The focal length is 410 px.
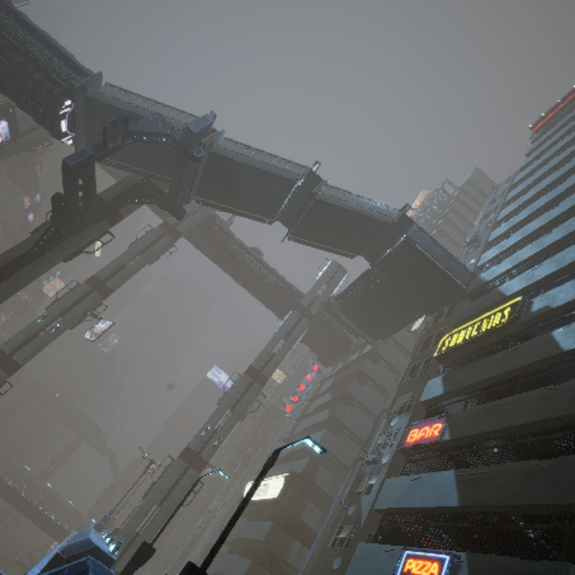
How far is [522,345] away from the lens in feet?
55.2

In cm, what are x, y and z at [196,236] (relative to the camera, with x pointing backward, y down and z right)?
(-4652, -567, -1039)

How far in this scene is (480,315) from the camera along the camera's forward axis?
22795 millimetres

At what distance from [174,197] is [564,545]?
85.5 feet

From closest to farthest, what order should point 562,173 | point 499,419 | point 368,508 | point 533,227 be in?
1. point 499,419
2. point 368,508
3. point 533,227
4. point 562,173

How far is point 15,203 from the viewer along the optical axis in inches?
2551

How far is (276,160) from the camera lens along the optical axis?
26968mm

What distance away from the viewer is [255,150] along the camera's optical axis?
2654 cm

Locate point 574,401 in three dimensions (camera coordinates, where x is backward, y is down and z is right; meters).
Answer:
(-12.40, 3.55, 8.87)

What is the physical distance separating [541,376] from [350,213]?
16175 millimetres

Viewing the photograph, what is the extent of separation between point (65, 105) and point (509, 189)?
127ft

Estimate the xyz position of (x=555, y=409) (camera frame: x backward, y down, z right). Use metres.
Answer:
(-12.80, 3.91, 8.56)

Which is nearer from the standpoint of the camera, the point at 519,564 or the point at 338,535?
the point at 519,564

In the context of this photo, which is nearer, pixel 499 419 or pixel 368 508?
pixel 499 419

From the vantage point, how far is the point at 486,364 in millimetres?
17995

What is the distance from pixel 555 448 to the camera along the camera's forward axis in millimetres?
12126

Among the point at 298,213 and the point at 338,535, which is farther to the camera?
the point at 298,213

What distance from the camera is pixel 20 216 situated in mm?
65227

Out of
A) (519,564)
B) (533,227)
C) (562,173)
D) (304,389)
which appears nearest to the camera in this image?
(519,564)

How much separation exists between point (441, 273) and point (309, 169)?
11.3 metres

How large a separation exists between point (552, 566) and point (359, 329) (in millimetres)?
27823

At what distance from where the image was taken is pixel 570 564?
8.96 m

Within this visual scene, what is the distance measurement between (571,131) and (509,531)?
110 ft
